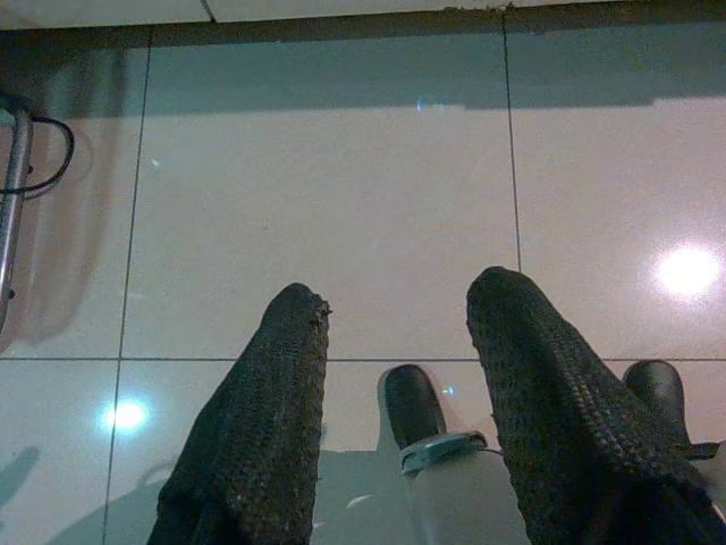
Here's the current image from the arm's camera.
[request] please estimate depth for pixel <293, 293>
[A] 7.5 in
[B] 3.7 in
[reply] B
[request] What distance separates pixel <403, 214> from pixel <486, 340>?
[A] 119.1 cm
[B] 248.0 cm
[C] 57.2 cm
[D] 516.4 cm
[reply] C
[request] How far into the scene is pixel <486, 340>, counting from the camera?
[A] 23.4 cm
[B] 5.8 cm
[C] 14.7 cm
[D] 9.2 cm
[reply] D
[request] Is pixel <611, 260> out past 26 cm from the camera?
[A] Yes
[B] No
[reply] A
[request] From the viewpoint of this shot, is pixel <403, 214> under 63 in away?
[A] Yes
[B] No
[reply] A
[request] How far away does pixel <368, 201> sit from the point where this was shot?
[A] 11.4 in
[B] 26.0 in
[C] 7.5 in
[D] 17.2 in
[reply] B
